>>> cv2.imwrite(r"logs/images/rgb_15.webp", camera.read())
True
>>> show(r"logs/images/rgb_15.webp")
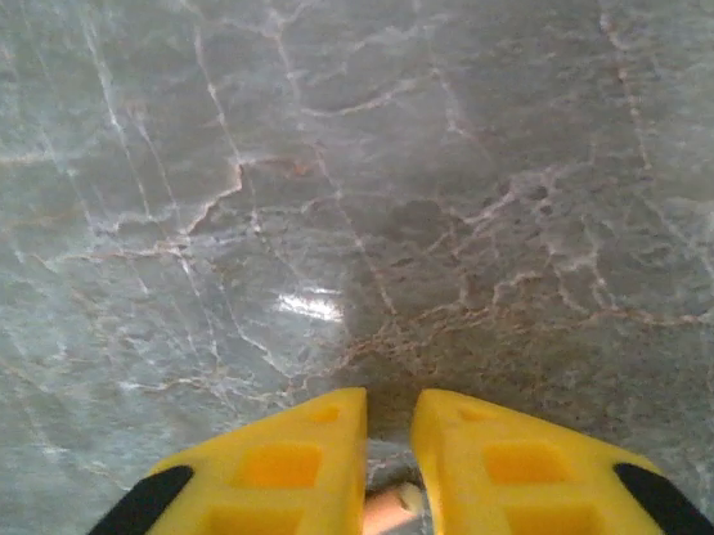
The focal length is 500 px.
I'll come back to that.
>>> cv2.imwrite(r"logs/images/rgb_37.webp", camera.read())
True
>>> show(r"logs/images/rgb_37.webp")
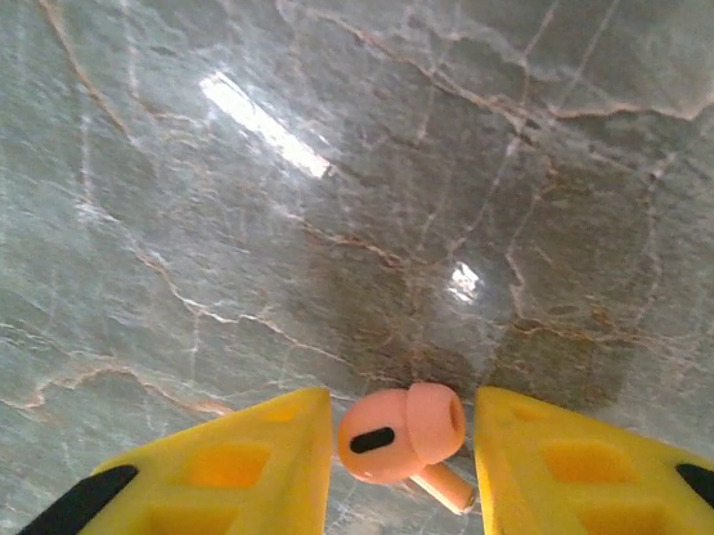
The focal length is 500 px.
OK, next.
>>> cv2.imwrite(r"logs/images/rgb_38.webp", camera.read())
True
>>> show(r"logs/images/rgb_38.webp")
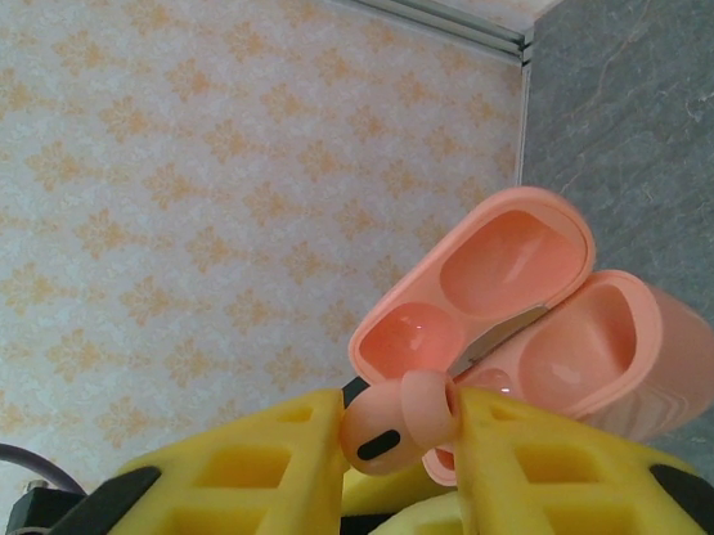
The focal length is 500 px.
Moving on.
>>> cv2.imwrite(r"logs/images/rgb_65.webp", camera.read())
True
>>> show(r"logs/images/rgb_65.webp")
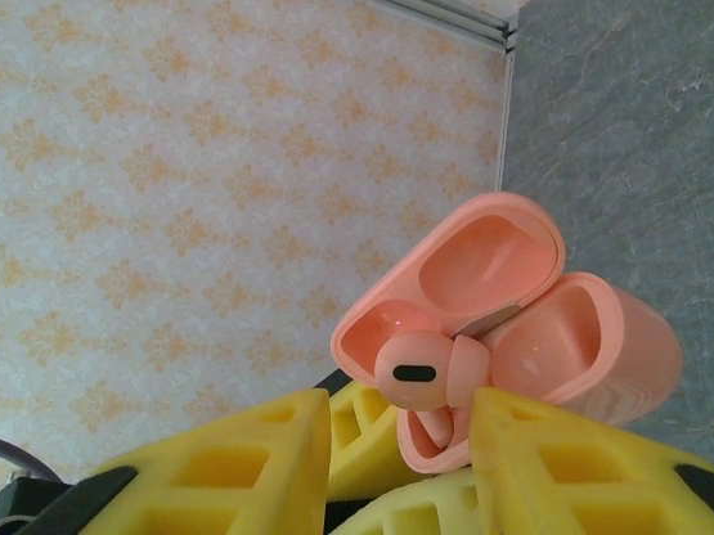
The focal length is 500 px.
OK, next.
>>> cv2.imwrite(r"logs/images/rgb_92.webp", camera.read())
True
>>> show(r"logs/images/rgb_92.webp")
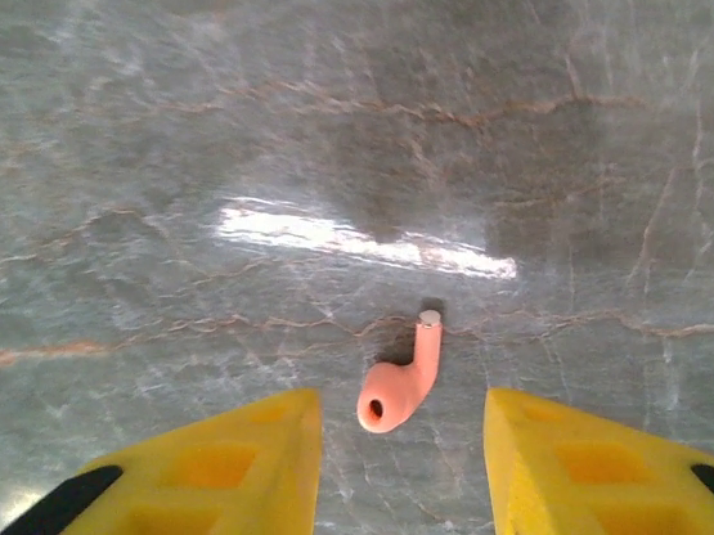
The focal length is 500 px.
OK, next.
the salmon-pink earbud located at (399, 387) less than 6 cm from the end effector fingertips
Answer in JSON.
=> {"estimate": true}
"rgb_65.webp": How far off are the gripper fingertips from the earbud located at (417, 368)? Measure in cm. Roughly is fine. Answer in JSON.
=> {"estimate_cm": 1}
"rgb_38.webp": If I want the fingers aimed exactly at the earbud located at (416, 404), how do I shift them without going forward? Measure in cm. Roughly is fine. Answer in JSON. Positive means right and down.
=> {"right_cm": 0, "down_cm": -1}
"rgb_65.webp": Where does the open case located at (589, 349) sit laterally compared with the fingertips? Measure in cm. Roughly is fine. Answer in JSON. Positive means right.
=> {"right_cm": 3}
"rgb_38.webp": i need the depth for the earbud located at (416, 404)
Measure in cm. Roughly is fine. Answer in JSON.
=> {"estimate_cm": 8}
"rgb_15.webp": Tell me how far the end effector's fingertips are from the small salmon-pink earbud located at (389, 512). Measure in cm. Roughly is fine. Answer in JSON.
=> {"estimate_cm": 2}
